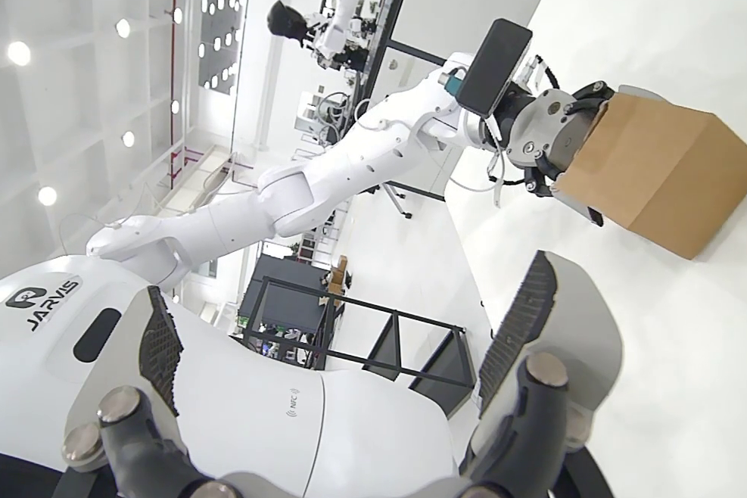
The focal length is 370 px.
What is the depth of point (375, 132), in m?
0.479
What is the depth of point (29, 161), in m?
4.573
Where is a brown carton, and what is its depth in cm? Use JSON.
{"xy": [668, 172], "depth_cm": 21.5}
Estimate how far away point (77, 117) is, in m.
4.917
